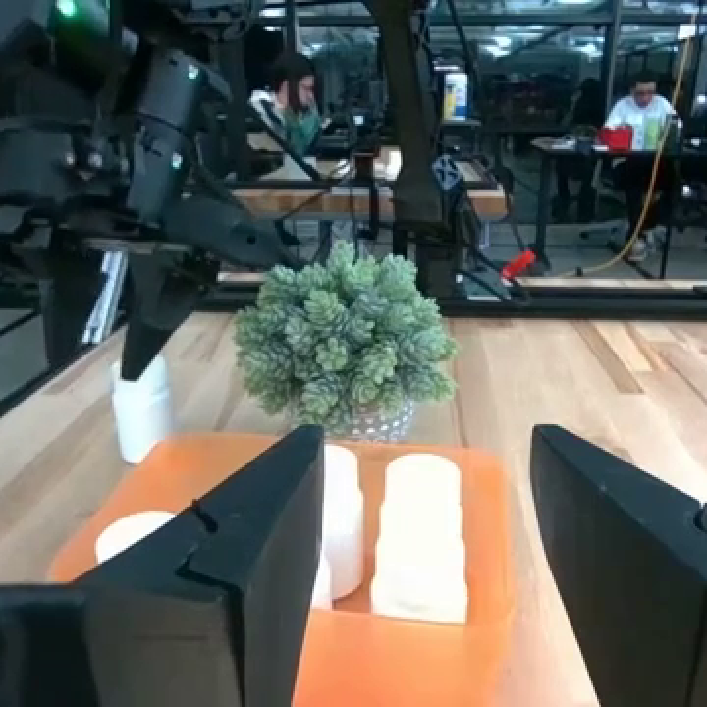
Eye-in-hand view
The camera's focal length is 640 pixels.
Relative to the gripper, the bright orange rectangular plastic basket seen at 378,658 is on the left.
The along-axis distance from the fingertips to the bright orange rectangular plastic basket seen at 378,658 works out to 3.3 inches.
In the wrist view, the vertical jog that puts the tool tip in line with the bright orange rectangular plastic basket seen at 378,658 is 5.2 inches down.
